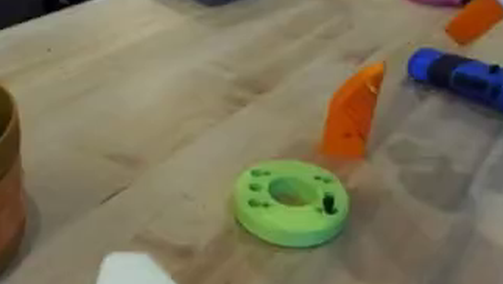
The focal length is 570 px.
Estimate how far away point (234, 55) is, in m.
0.669
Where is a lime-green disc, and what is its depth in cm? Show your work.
Location: (291, 195)
Opposite edges: (234, 204), (348, 204)
Size in the image = 348 − 234 = 114 px
True size ≈ 8.6 cm
Depth = focal length × true size / size in the image = 570 × 8.6 / 114 = 43.0 cm
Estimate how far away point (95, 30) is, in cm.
69.0
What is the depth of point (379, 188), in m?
0.486
